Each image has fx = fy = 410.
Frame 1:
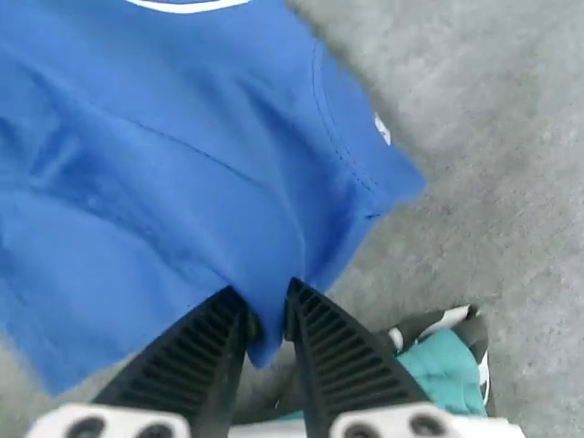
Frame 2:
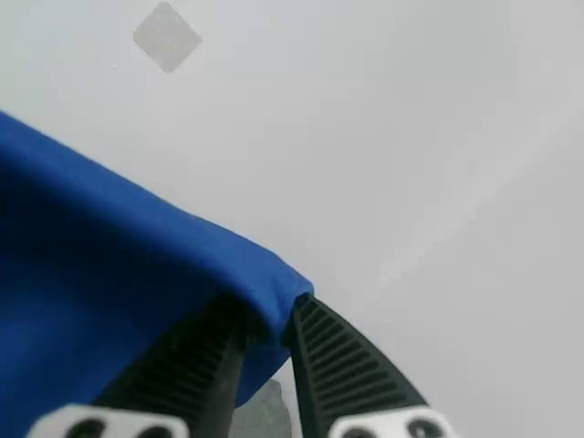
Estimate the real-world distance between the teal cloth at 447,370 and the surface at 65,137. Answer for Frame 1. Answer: 22.7 centimeters
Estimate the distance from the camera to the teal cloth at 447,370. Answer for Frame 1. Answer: 23.1 centimeters
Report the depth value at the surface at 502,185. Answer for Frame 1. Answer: 24.4 centimeters
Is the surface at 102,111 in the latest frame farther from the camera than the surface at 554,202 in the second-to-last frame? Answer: yes
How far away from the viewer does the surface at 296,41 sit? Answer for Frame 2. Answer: 49.7 centimeters
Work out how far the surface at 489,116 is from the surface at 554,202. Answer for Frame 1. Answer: 7.3 centimeters
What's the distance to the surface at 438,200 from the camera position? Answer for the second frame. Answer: 63.1 centimeters
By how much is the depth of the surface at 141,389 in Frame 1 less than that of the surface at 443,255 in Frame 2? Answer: 57.4 centimeters
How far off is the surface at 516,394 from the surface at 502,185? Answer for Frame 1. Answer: 15.7 centimeters
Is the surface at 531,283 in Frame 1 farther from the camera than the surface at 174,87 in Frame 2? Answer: no
